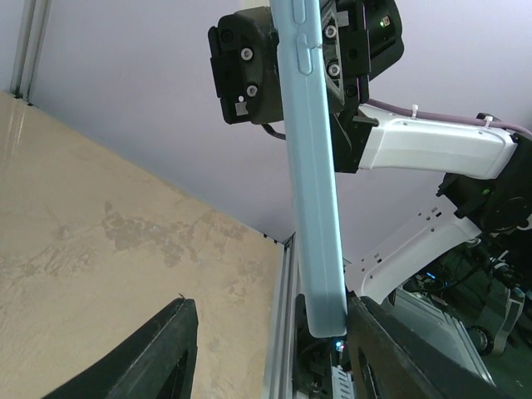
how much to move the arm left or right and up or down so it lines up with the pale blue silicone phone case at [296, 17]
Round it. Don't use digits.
right zero inches; up three inches
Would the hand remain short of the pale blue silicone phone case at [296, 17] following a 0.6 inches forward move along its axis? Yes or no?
yes
